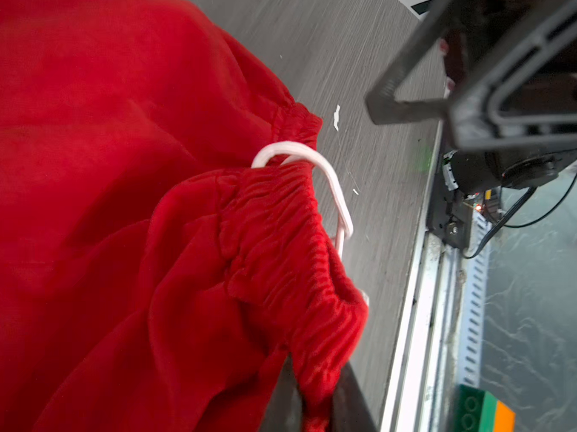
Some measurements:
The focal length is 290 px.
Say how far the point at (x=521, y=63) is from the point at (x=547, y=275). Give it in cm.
54.0 cm
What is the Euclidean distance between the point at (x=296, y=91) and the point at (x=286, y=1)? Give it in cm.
12.4 cm
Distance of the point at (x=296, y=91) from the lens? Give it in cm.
33.6 cm
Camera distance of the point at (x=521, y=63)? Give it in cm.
7.9 cm
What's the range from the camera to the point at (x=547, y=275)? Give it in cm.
45.0 cm
